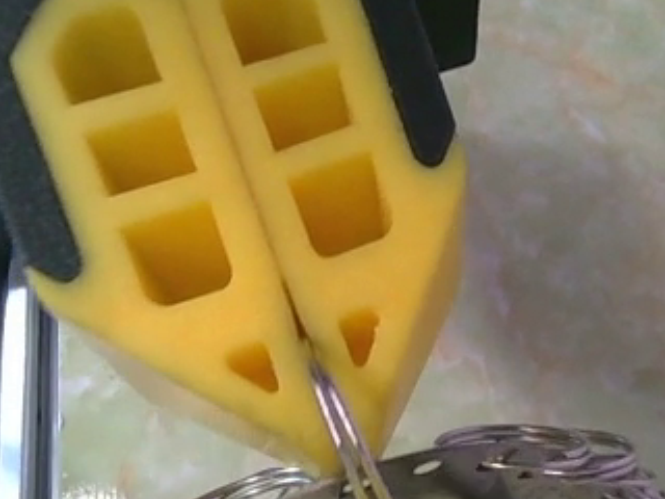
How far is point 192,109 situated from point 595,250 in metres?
0.308

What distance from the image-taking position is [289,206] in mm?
95

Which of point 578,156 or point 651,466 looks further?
point 578,156

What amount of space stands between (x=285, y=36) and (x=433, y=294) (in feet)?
0.124

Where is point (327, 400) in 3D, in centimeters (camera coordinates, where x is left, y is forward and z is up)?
(0.0, 9.1, -1.7)

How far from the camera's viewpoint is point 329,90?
0.328ft

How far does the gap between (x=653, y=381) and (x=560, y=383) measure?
40 millimetres

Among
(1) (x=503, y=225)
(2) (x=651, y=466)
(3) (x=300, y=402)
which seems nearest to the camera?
(3) (x=300, y=402)

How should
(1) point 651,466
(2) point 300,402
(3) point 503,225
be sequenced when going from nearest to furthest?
(2) point 300,402, (1) point 651,466, (3) point 503,225

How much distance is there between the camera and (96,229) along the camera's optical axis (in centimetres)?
9.4

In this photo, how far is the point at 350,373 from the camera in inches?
3.66

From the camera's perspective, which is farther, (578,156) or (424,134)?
(578,156)

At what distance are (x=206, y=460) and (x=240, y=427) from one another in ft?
0.793

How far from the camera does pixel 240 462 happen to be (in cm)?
32.3

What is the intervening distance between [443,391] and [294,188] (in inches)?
9.87

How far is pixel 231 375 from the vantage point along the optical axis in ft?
0.303

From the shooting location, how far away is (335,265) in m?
0.094

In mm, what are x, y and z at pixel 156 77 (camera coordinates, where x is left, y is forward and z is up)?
(21, 103, 20)

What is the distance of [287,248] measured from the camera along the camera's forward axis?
3.72 inches

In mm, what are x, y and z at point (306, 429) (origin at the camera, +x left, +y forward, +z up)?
(3, 92, -20)

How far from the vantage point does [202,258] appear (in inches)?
3.97

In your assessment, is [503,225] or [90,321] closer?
[90,321]
